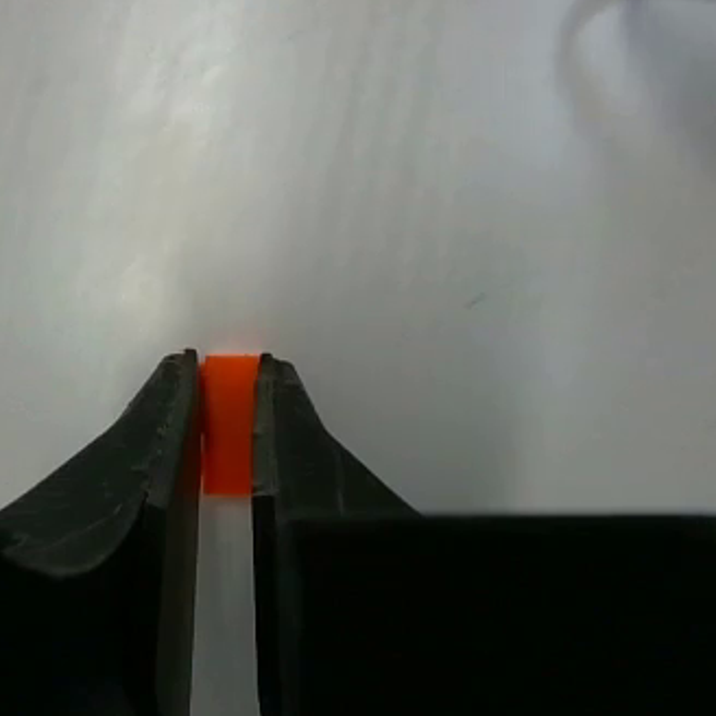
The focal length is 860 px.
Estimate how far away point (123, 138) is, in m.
0.153
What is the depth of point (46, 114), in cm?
15.3
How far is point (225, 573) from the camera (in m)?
0.149
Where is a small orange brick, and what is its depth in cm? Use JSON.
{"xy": [230, 422], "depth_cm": 14.5}
